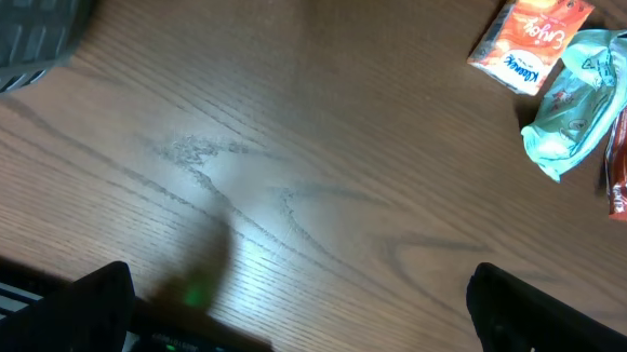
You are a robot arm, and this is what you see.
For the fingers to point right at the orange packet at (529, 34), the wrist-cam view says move up.
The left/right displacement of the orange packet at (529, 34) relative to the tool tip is 16.9 centimetres right.
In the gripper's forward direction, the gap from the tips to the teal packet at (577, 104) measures 19.5 centimetres.
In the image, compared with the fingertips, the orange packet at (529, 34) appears higher.
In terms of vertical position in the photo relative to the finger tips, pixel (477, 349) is further down.
